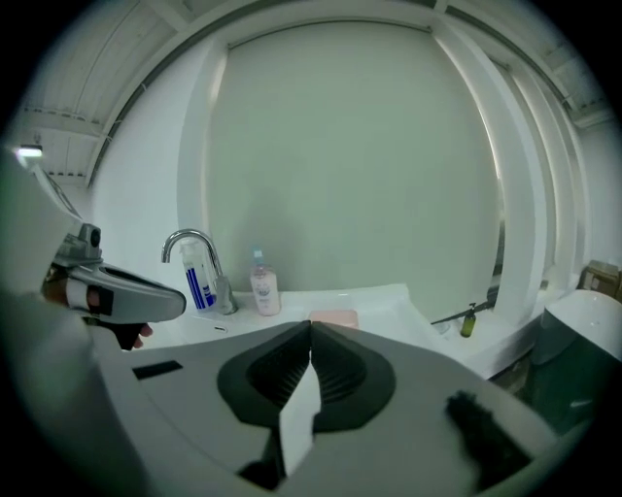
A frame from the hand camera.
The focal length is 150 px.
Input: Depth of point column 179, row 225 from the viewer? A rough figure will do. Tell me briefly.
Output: It's 18 inches away.
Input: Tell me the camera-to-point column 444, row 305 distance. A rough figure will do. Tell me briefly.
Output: Its depth is about 21 inches.
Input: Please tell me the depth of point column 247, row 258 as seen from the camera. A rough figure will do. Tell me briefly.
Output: 24 inches from the camera.
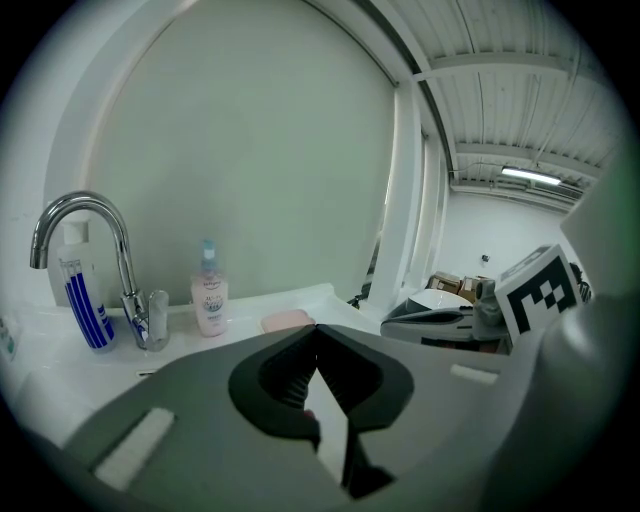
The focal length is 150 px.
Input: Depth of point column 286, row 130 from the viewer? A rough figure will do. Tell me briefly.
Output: It's 19 inches away.
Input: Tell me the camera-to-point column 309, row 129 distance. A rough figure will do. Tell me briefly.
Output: Its depth is about 21 inches.
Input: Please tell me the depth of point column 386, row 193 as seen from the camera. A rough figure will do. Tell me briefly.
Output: 43 inches from the camera.
